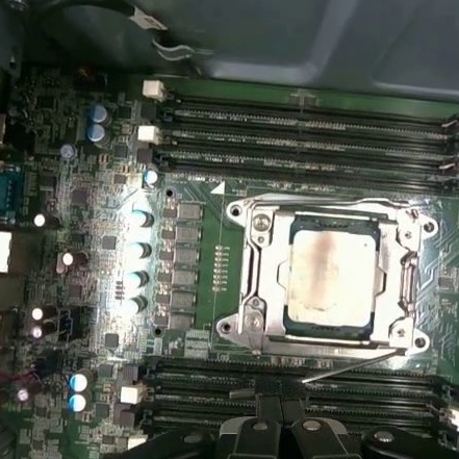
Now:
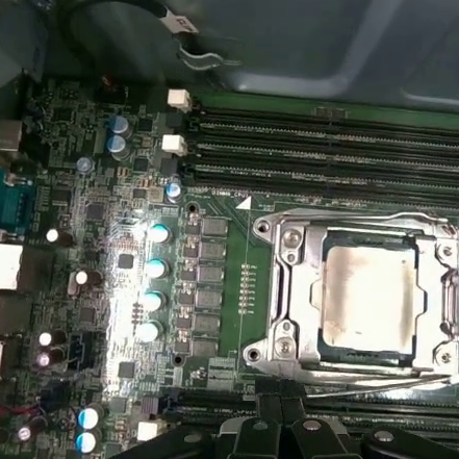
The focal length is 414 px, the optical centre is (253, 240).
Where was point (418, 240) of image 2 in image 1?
[381, 225]
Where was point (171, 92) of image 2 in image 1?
[145, 83]
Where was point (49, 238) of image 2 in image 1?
[37, 223]
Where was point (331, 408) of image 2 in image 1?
[295, 375]
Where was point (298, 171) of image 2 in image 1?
[269, 157]
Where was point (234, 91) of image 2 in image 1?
[210, 77]
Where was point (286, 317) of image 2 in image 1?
[255, 295]
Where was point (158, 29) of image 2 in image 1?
[129, 24]
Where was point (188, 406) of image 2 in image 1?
[167, 372]
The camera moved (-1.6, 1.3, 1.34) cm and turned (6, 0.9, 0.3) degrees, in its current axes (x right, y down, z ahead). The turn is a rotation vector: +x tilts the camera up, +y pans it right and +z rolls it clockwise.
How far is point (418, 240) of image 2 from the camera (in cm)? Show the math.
Match in image 1: (381, 225)
Lens distortion: small
With the camera's turn undone = (381, 225) rotated by (-6, -0.9, -0.3) degrees = (374, 268)
Parallax in x = 374 - 418 = -44 px
Pixels from centre = 374 - 253 = 121 px
Depth = (focal length * move right - pixels from centre * move ahead) / parallax = (414 * (-1.6) - 121 * 1.34) / (-44) = (-662.4 - 162.14) / (-44) = -824.54 / (-44) = 18.7 cm
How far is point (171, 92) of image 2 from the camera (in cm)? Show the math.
Match in image 1: (145, 83)
Lens distortion: small
With the camera's turn undone = (145, 83) rotated by (-6, -0.9, -0.3) degrees = (141, 131)
Parallax in y = 131 - 92 = 39 px
Pixels from centre = 131 - 240 = -109 px
Depth = (focal length * move down - pixels from centre * move ahead) / parallax = (414 * 1.3 - (-109) * 1.34) / 39 = (538.2 - (-146.06)) / 39 = 684.26 / 39 = 17.5 cm
